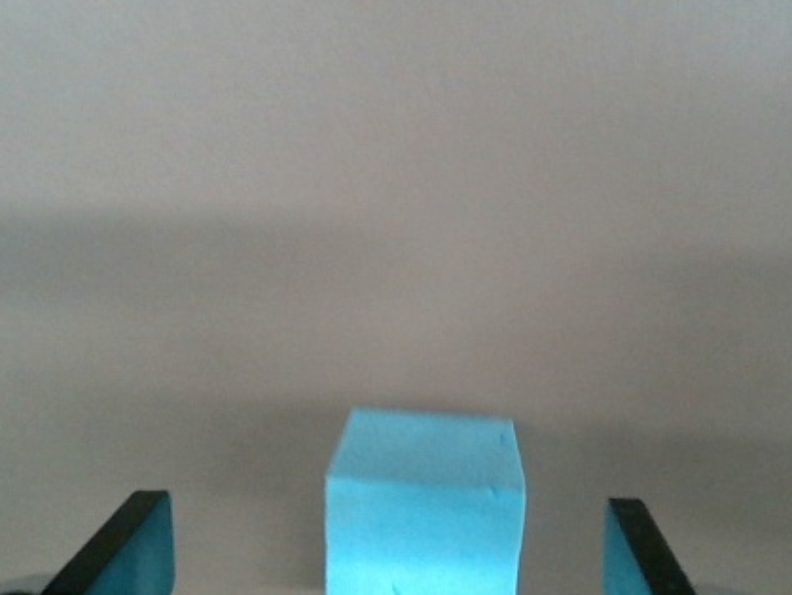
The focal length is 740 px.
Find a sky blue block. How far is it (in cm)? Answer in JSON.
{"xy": [423, 540], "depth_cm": 20.9}
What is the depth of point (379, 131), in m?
0.24
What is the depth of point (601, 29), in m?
0.23
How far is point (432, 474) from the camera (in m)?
0.21
